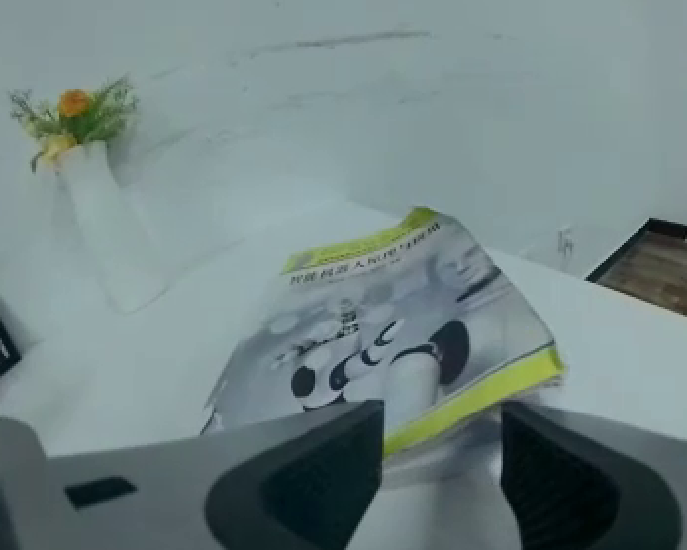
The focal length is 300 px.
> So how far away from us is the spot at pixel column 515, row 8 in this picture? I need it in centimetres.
Approx. 54.3 cm
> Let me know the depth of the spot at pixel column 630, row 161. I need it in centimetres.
Approx. 94.3 cm
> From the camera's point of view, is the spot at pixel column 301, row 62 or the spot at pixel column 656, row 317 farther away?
The spot at pixel column 301, row 62
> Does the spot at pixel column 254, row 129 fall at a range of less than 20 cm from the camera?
No
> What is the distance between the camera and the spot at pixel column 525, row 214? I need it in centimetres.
Approx. 79.4 cm
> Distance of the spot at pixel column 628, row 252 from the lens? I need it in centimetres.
Approx. 121.9 cm
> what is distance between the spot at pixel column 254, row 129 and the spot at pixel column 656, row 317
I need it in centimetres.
Approx. 61.3 cm
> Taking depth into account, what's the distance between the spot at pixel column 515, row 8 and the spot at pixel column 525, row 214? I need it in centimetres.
Approx. 62.1 cm
